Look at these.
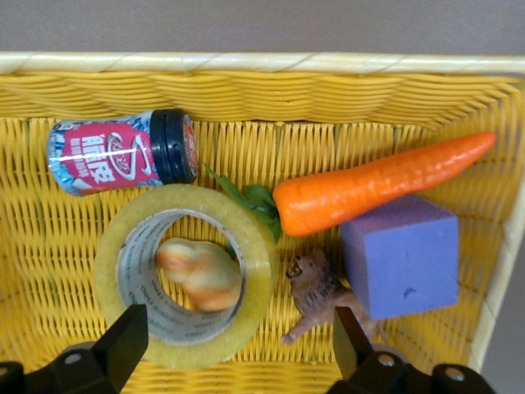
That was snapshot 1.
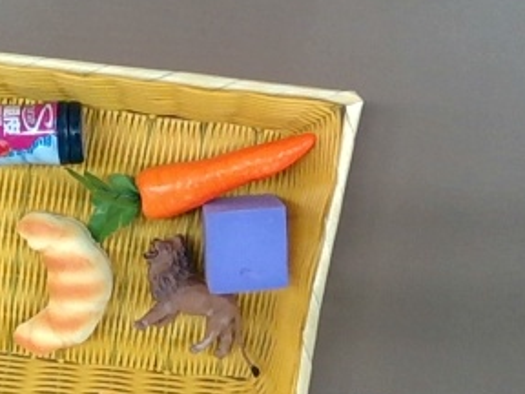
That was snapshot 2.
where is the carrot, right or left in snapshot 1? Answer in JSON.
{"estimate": "right"}

